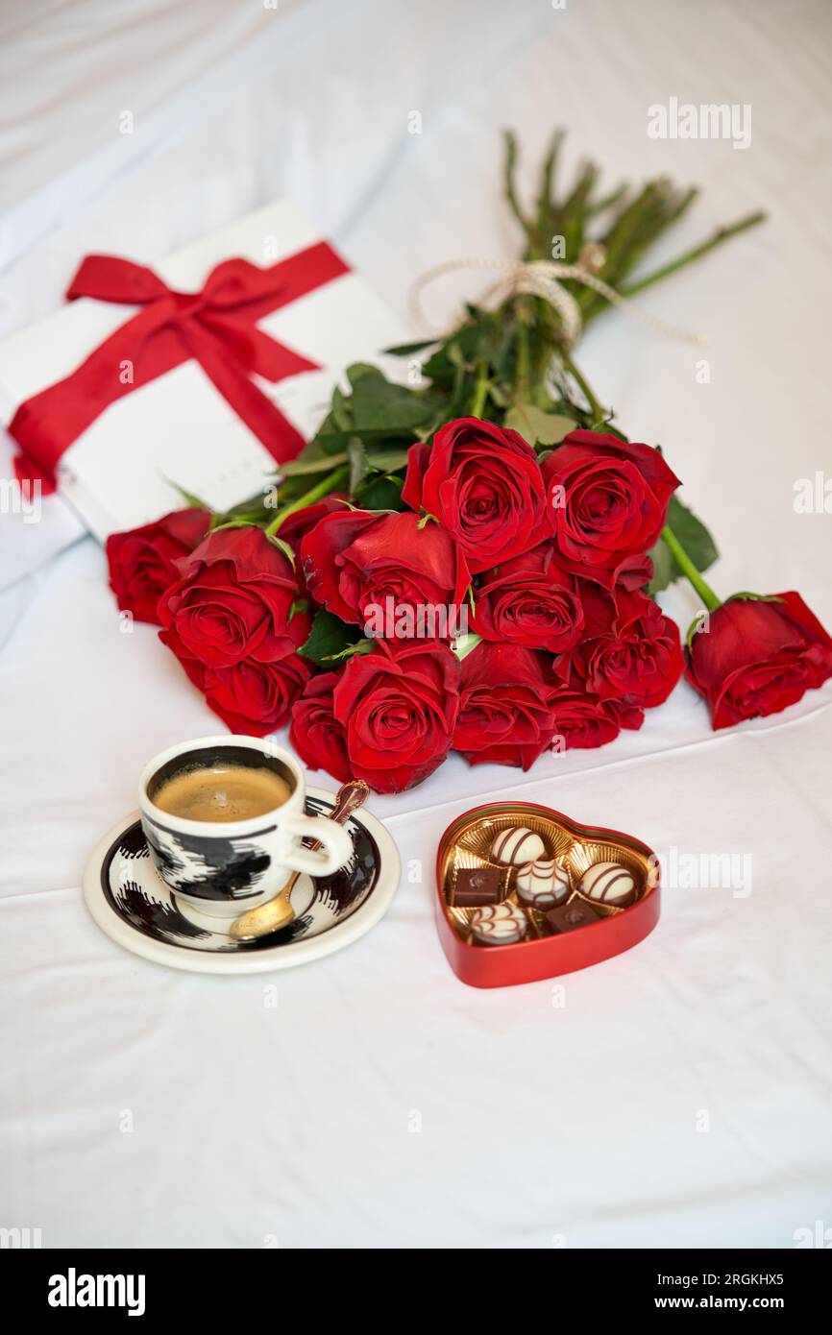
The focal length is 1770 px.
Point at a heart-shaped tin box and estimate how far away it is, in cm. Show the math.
Location: (537, 928)
Opposite edges: (435, 901), (657, 890)
Apparent span = sqrt((657 - 435)**2 + (901 - 890)**2) = 222 px
Real span ~ 9.9 cm
Distance = focal length * real span / apparent span = 1770 * 9.9 / 222 = 78.9 cm
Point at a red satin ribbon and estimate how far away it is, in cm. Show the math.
Location: (177, 343)
Opposite edges: (9, 428), (348, 271)
Apparent span = sqrt((348 - 9)**2 + (428 - 271)**2) = 374 px
Real span ~ 23.9 cm
Distance = focal length * real span / apparent span = 1770 * 23.9 / 374 = 113.1 cm
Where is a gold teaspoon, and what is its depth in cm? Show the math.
Location: (281, 899)
Opposite edges: (246, 940), (363, 781)
Apparent span = sqrt((363 - 246)**2 + (940 - 781)**2) = 197 px
Real span ~ 9.0 cm
Distance = focal length * real span / apparent span = 1770 * 9.0 / 197 = 80.9 cm
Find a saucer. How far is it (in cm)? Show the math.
Location: (205, 937)
Opposite edges: (89, 910), (394, 892)
Apparent span = sqrt((394 - 89)**2 + (910 - 892)**2) = 306 px
Real span ~ 13.9 cm
Distance = focal length * real span / apparent span = 1770 * 13.9 / 306 = 80.4 cm
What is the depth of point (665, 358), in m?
1.23
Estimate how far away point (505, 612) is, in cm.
84.9
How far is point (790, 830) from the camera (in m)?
0.88
